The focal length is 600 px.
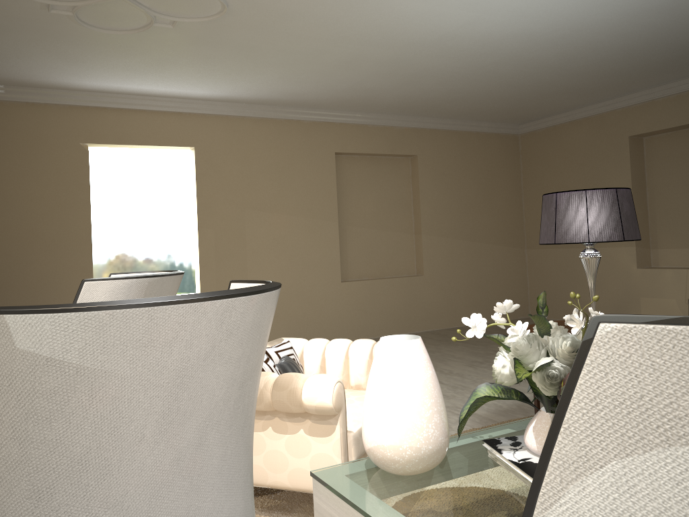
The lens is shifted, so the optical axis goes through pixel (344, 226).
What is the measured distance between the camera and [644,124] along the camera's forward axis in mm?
5855

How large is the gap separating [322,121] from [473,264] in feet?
7.98

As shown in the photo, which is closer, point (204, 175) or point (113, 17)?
point (113, 17)

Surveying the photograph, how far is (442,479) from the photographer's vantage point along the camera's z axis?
231 inches

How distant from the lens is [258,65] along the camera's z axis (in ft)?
14.8

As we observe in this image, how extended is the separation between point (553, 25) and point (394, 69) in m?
1.29

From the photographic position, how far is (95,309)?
527 mm

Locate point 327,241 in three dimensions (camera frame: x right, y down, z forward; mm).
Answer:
(-174, 149, 6027)

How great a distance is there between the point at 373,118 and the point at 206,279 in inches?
95.3

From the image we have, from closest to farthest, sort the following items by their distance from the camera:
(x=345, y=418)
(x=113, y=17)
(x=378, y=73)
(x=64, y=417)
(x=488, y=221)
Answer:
(x=64, y=417)
(x=345, y=418)
(x=113, y=17)
(x=378, y=73)
(x=488, y=221)

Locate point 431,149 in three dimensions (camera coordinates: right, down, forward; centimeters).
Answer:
(98, -86, 670)

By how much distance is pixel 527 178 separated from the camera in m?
7.24

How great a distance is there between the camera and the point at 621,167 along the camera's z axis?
240 inches

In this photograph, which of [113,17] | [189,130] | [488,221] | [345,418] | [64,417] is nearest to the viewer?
[64,417]

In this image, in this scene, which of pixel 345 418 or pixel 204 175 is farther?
pixel 204 175

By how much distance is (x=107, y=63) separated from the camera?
14.1 feet

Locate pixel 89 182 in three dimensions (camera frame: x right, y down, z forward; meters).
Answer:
(-2.15, -0.37, 5.01)

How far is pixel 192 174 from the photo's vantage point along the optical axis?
5.52 m

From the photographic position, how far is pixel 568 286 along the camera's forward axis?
6743 millimetres

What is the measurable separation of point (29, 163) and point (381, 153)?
132 inches

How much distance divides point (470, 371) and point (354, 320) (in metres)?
1.88

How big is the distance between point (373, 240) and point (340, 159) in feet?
3.11

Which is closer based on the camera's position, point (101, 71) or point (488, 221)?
point (101, 71)
